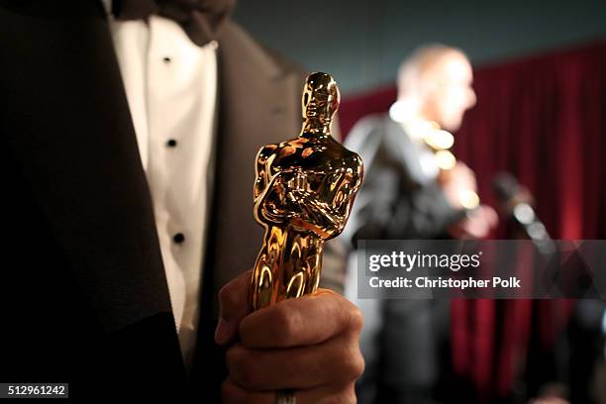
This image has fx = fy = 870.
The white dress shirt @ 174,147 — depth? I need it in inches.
32.0
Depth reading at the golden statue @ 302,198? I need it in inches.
23.5
